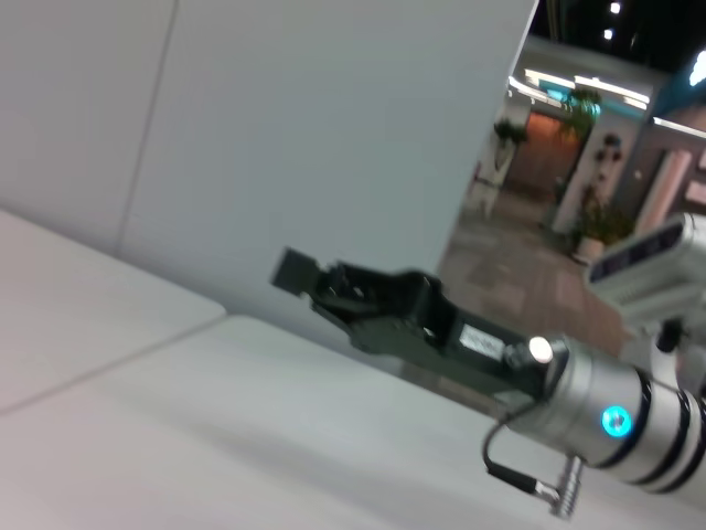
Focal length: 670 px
Q: Is pixel [416, 356] less than 30 cm out from the lens? Answer yes or no.
A: No.
Q: depth of pixel [418, 119]
In cm, please. Number only.
A: 71.9
Q: Which has the larger distance to the camera, pixel [227, 374] or pixel [538, 141]?
A: pixel [538, 141]
Q: camera to pixel [308, 405] distance pls
In cm, please. Number only.
A: 60.4
Q: How far is pixel [373, 381] to pixel [538, 141]? In cm, please. Number only.
A: 464.1
Q: Estimate depth: pixel [373, 381]. In cm, please. Number only.
A: 70.3
Q: Based on this photo, what's the distance between pixel [418, 119] and pixel [308, 405]? In cm, please. Number only.
A: 32.5
